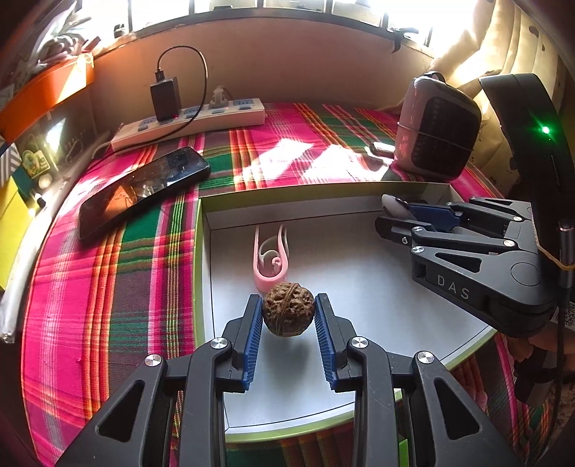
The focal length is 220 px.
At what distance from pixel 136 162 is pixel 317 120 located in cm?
29.3

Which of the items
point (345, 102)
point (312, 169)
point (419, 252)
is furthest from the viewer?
point (345, 102)

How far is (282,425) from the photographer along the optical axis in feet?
0.299

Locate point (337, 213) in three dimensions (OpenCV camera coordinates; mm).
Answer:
(42, -26, 183)

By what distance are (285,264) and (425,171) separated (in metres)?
0.232

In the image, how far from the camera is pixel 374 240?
173 mm

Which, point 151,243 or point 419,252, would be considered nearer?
point 419,252

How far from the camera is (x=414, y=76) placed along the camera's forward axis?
0.362 metres

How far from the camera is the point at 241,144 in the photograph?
25.9 centimetres

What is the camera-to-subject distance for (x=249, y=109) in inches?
11.16

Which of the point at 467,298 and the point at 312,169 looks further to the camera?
the point at 312,169

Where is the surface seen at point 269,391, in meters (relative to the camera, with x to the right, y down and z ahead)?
(-0.010, 0.082, 0.104)

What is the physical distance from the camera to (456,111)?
166 mm

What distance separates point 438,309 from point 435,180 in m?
0.195

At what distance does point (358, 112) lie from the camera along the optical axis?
1.286 ft

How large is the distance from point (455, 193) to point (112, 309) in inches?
12.74

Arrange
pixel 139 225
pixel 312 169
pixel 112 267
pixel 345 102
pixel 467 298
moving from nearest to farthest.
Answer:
pixel 467 298, pixel 112 267, pixel 139 225, pixel 312 169, pixel 345 102

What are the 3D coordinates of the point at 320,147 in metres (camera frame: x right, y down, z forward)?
(0.042, -0.126, 0.266)

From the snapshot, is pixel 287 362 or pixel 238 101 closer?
pixel 287 362

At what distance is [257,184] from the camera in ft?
0.681

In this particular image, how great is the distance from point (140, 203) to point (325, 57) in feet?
1.462

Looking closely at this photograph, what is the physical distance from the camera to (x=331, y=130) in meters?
0.307

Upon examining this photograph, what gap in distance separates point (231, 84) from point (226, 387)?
48.9cm
